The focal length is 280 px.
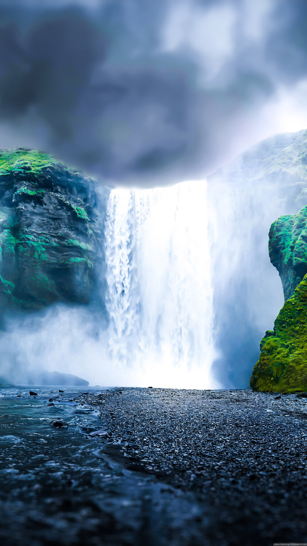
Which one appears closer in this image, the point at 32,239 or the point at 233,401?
the point at 233,401

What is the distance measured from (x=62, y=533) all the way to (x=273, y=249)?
1144 inches

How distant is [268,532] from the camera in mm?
2744

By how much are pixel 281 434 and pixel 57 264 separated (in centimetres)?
3216

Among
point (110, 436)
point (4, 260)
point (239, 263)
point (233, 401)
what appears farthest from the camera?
point (239, 263)

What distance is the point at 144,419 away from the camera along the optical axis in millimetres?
8992

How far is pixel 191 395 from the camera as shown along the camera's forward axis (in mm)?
15602

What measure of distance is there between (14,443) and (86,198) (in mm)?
37172

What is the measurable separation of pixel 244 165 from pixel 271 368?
34.5 metres

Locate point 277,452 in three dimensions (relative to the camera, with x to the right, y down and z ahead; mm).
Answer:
(2411, 3475, 5512)

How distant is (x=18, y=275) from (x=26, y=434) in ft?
98.1

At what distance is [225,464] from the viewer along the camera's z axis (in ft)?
16.0

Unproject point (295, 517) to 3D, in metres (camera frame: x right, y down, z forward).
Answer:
(1.51, 2.60, 3.02)

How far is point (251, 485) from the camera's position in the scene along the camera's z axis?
3.95m

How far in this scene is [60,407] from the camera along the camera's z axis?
38.9 feet

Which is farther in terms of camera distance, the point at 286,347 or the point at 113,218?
the point at 113,218

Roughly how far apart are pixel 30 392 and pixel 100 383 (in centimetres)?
1499

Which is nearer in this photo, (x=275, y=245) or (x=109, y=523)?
(x=109, y=523)

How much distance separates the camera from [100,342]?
3641cm

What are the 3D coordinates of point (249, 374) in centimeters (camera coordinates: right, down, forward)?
(1193, 1265, 3538)

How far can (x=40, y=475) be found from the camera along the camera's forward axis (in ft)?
14.6

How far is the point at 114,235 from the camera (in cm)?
3988

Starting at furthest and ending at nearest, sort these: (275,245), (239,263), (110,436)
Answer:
(239,263) → (275,245) → (110,436)
